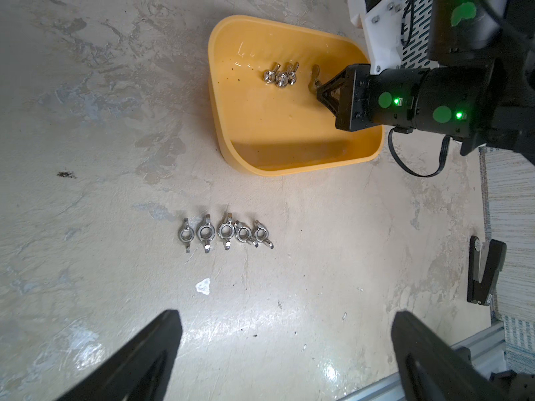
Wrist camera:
Question: Advance the TCP 100 millimetres along its approach direction: would it remain short of the yellow tub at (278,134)?
[A] Yes [B] No
Answer: [A]

Question: Give the vertical distance between the gripper's pointing direction and the yellow tub in the hand-mounted camera view.
Answer: 17 millimetres up

Question: Where is the yellow tub left-right relative to the gripper fingers, and how far?
Answer: 17 millimetres to the left

